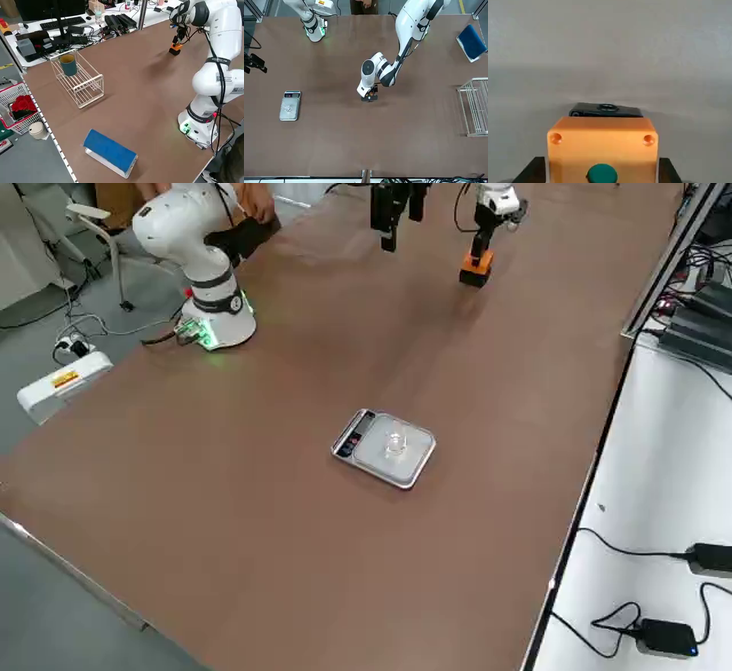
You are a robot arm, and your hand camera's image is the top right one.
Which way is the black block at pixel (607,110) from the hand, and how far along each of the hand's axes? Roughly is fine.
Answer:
0.00m right, 0.03m up, 0.04m forward
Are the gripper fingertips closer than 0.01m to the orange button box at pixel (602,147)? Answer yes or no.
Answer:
no
